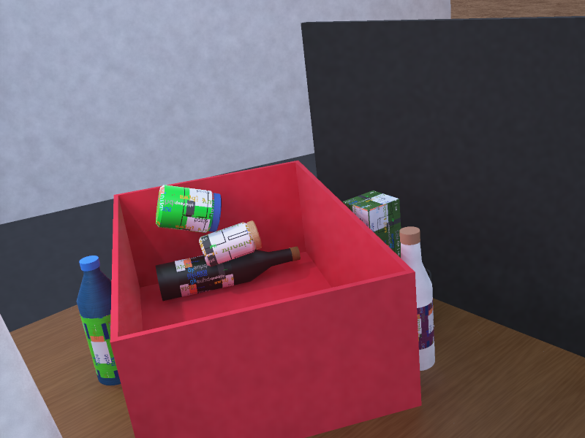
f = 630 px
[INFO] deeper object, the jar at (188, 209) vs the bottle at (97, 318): the jar
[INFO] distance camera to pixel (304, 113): 4.64 m
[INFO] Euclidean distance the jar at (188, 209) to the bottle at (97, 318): 0.30 m
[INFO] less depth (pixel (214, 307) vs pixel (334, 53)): pixel (214, 307)
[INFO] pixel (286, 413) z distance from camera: 0.86 m
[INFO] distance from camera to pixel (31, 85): 3.89 m
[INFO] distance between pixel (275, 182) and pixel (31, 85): 3.06 m
